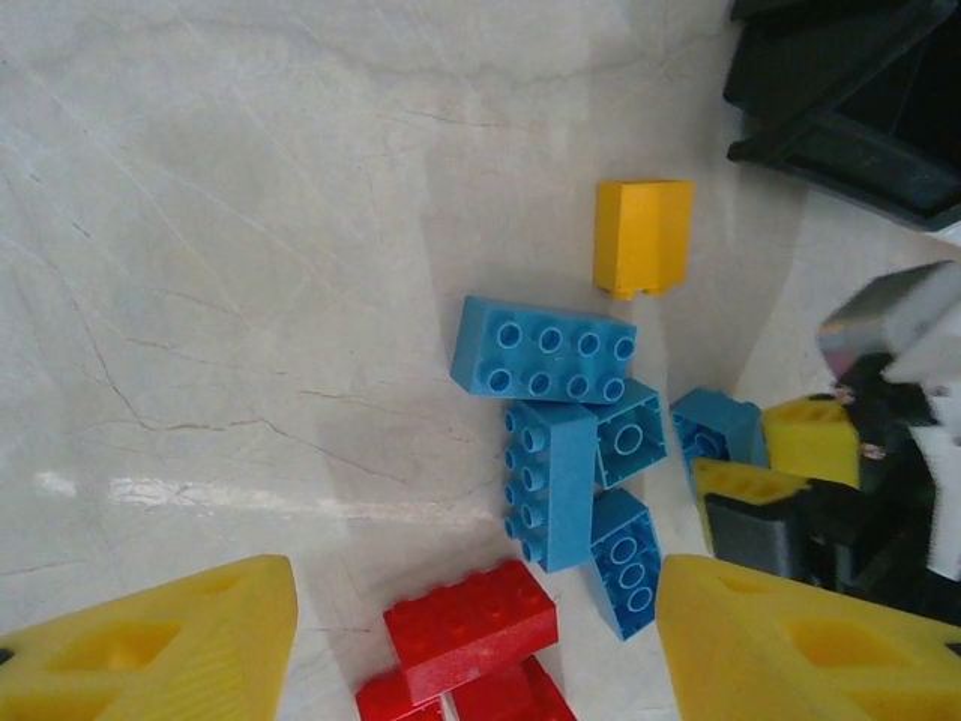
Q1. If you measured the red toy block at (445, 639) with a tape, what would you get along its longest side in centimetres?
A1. 6.2 cm

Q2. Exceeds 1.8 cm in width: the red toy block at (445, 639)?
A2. yes

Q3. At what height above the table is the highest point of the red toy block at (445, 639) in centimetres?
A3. 3.2 cm

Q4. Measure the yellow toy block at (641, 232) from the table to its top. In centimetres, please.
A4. 1.6 cm

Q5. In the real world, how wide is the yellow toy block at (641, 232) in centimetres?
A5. 3.4 cm

